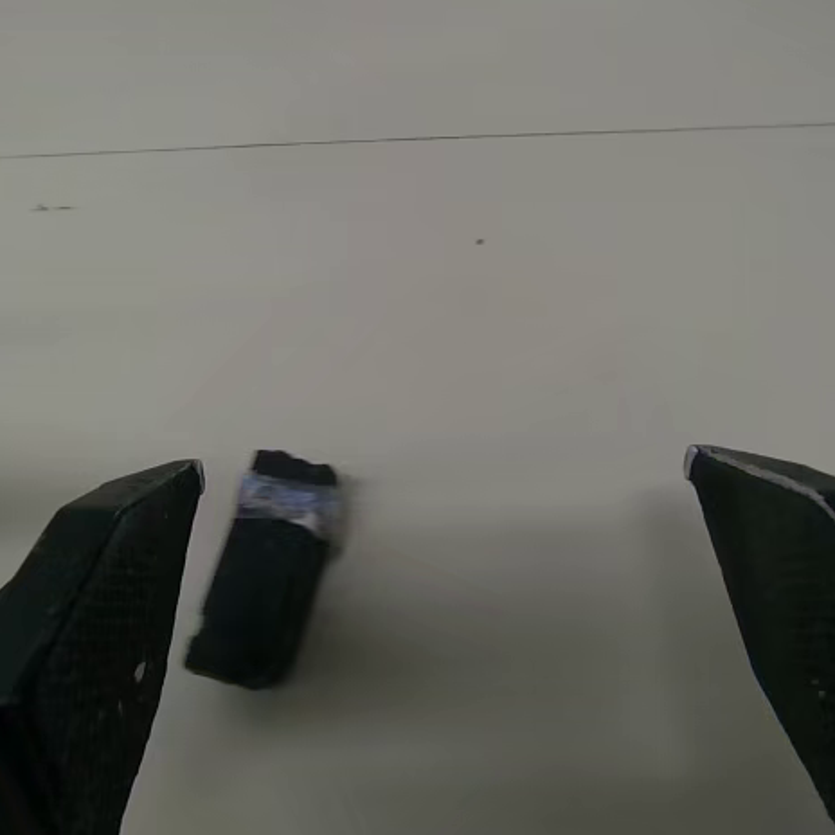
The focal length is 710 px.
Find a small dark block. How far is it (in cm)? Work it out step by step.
Location: (265, 565)
Edge pixels: (235, 684), (307, 462)
Apparent size = √((307 - 235)² + (684 - 462)²) = 233 px
True size ≈ 3.6 cm
Distance from the camera = focal length · true size / apparent size = 710 · 3.6 / 233 = 11.0 cm
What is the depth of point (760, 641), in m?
0.083
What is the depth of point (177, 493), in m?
0.092
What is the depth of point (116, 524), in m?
0.072
